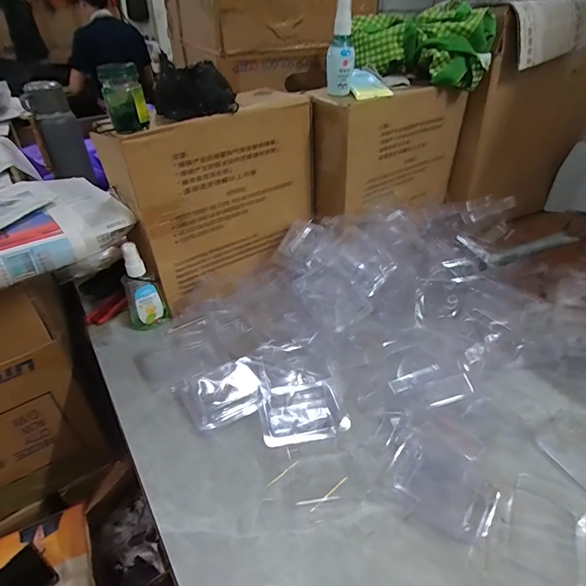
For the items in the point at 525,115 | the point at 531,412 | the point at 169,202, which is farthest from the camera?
the point at 525,115

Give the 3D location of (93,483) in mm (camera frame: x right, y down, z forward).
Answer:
(-388, 371, 770)

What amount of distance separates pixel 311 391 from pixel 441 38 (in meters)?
0.554

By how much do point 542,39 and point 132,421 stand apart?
0.822 m

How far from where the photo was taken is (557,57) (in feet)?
2.196

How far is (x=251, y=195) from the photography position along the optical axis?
23.43 inches

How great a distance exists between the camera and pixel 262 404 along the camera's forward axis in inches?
18.34

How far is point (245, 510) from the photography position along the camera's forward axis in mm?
376

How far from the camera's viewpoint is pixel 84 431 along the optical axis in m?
0.698

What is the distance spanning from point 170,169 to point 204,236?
0.365 ft

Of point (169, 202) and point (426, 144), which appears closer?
point (169, 202)

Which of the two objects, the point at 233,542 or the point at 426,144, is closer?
the point at 233,542

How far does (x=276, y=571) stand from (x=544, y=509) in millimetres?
255

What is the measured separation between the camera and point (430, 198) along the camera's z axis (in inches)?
29.23

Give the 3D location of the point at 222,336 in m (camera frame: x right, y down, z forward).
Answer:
(-0.102, 0.062, 0.573)

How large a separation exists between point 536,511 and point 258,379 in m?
0.307

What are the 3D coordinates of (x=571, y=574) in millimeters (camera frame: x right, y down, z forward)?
(230, 233, 328)

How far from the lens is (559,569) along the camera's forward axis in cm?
33.2

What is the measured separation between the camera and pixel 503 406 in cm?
45.7

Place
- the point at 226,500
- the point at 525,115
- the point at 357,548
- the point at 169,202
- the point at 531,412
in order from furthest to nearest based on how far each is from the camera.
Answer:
1. the point at 525,115
2. the point at 169,202
3. the point at 531,412
4. the point at 226,500
5. the point at 357,548

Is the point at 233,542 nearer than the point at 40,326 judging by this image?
Yes

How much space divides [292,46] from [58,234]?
1.773 feet

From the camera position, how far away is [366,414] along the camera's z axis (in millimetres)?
460
